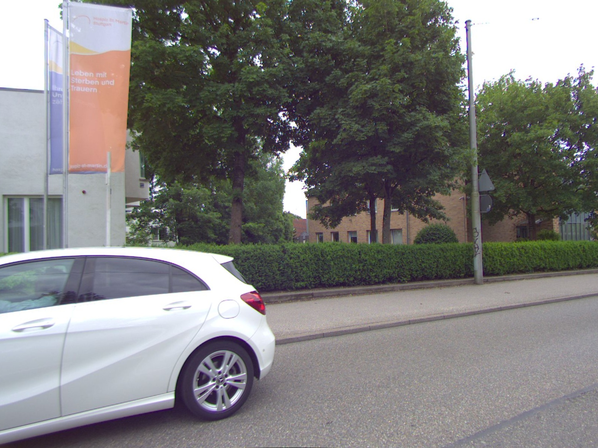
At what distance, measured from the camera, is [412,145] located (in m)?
11.5

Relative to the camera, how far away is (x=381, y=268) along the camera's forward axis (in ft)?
37.3

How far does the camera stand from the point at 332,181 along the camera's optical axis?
1246 centimetres

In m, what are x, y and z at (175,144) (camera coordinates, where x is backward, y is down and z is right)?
(-13.12, -2.73, -4.42)

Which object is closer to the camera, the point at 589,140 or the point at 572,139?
the point at 589,140

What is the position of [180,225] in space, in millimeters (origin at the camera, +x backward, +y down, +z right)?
(-27448, 85, -8887)

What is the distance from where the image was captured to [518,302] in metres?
9.09

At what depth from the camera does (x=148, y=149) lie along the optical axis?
46.2ft

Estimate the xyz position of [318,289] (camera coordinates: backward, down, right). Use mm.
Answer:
(-9881, 1704, 519)

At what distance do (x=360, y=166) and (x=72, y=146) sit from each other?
7824mm

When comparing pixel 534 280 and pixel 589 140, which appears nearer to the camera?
pixel 534 280

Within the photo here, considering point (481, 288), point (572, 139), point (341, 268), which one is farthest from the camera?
point (572, 139)

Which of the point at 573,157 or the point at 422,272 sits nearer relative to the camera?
the point at 422,272

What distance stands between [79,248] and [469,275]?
1582 centimetres

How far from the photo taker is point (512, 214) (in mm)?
23306

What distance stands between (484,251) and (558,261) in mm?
5609

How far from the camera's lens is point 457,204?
25.5 metres

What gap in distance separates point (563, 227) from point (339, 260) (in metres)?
25.7

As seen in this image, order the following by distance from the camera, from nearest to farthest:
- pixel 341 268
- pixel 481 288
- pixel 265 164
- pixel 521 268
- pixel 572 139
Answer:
pixel 341 268 < pixel 481 288 < pixel 521 268 < pixel 572 139 < pixel 265 164

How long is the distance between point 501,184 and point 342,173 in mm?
12694

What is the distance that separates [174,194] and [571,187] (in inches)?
1114

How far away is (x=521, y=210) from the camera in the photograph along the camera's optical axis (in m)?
22.9

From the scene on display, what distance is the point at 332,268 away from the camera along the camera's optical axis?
10419 mm
